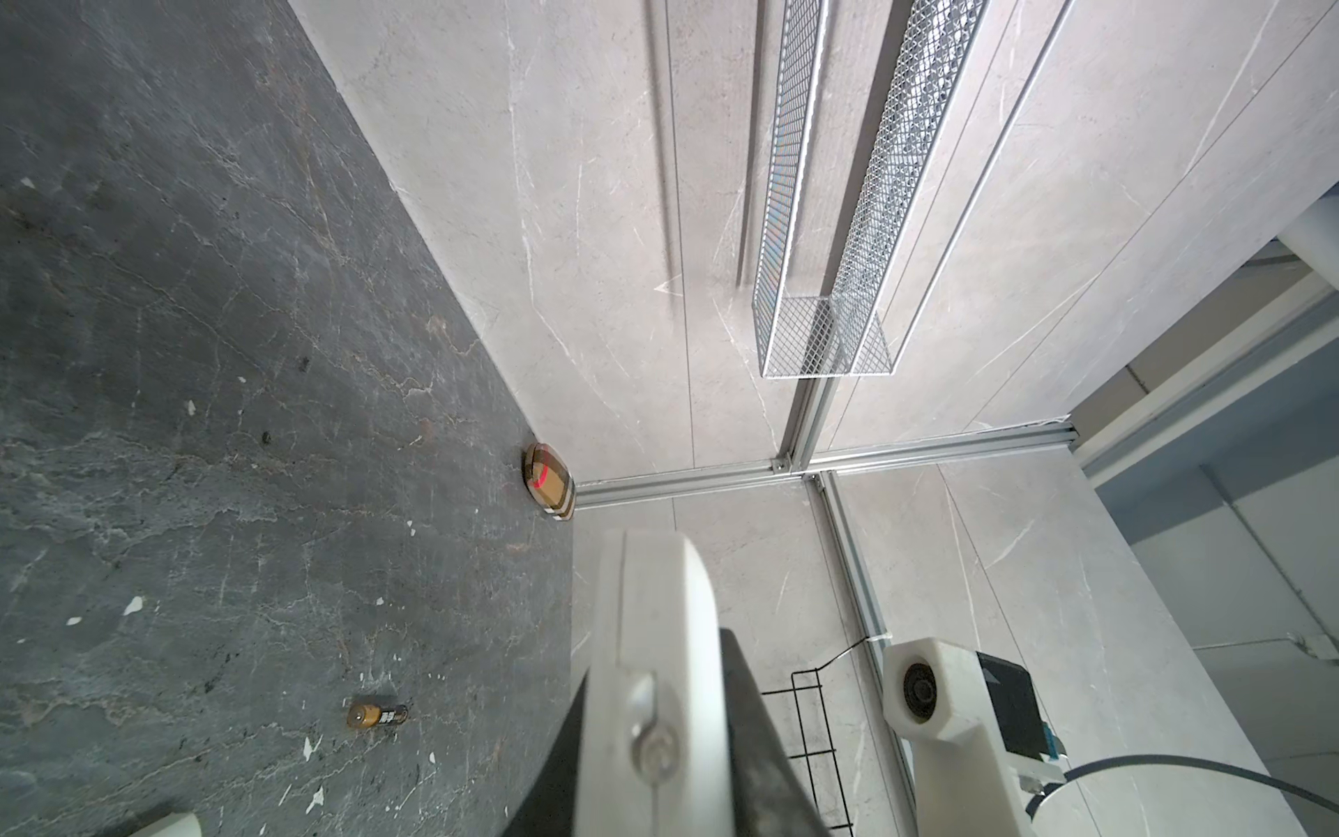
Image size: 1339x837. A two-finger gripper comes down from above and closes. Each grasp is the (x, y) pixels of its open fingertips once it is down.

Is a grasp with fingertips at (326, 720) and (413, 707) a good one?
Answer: Yes

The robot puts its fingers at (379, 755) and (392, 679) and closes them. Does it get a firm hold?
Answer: Yes

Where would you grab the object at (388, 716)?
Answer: [[368, 751], [380, 685]]

